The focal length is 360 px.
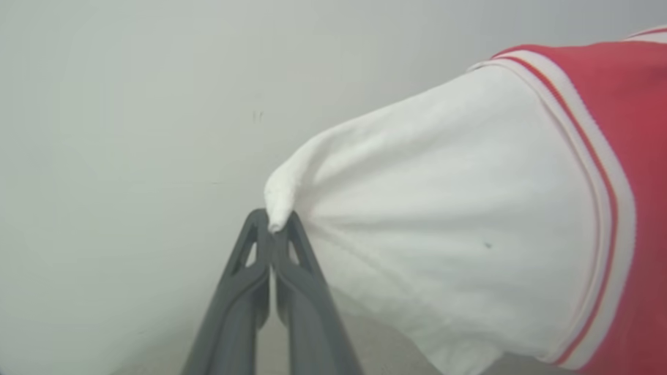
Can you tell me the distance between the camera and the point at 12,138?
46.3 cm

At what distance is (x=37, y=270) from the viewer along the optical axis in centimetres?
53.7

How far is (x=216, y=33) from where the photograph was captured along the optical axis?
1.660ft

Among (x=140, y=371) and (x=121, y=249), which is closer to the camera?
(x=140, y=371)

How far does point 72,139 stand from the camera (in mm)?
489

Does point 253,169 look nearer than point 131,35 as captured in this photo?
No

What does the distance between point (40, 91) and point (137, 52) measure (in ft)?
0.49

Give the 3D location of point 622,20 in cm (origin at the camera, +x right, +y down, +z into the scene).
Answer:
(52.7, -30.6, 70.2)

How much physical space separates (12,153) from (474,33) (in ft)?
2.48

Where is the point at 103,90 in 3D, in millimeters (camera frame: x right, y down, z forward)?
(-334, -144, 483)

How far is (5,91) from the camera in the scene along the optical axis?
1.448 ft

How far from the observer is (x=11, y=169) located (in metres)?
0.47

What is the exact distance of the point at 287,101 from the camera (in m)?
0.57

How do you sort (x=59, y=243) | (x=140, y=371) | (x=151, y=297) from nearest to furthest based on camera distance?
(x=140, y=371)
(x=59, y=243)
(x=151, y=297)

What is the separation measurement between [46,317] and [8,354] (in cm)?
12.0

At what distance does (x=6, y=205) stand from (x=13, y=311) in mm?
210

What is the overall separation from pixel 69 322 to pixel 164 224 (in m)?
0.27

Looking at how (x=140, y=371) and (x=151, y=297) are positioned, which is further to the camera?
(x=151, y=297)

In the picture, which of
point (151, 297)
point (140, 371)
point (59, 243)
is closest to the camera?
point (140, 371)

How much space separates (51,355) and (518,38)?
3.373 ft

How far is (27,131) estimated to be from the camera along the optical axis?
1.529 ft

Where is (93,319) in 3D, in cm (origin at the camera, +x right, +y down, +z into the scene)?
(-44.1, 24.4, 59.7)

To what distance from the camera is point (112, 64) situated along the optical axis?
476 millimetres
